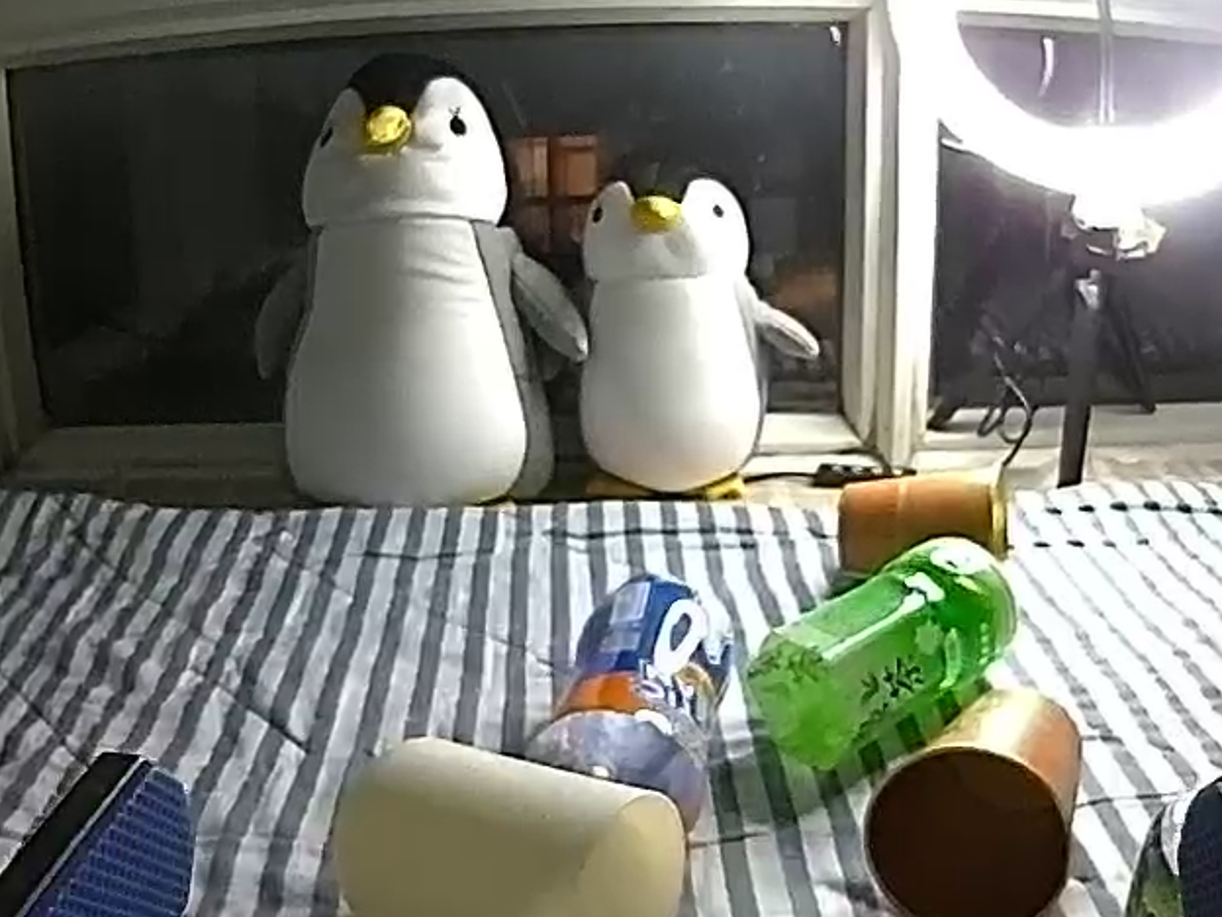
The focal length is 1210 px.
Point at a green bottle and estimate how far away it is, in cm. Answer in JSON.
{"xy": [927, 626], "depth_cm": 50.6}
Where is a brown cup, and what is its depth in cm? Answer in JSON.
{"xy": [970, 829], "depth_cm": 40.1}
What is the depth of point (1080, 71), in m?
0.779
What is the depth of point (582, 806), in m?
0.350
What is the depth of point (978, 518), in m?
0.610
